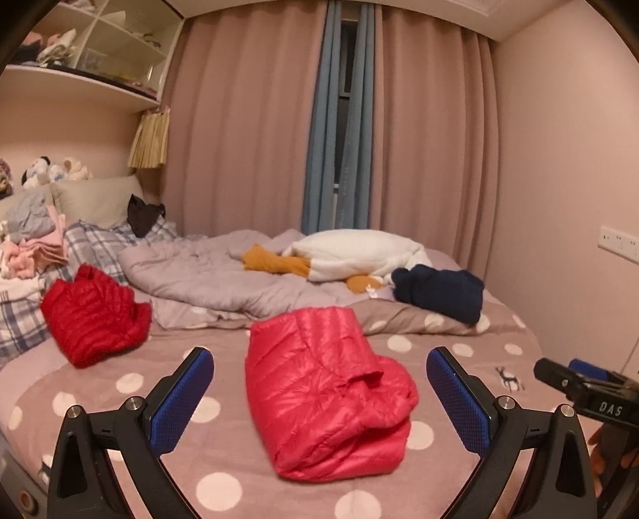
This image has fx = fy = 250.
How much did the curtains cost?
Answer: I can't tell what the curtains cost from a photo.
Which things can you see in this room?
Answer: I can see a bed with dotted bedding, red quilted garments, a dark navy bundle, a white and mustard bundle, pillows, stuffed toys, curtains, a shelf unit, a wall socket panel and black gripper arms with blue pads.
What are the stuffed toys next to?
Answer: The stuffed toys are next to the pillows at the head of the bed.
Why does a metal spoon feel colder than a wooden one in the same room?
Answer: Metal conducts heat away from your hand faster than wood does, so it feels colder.
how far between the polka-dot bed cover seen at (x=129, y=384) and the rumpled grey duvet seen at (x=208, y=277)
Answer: Estimated: 0.542 meters.
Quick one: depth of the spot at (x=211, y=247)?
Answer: It's roughly 1.229 meters from the lens.
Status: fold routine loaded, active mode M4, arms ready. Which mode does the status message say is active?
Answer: Mode M4
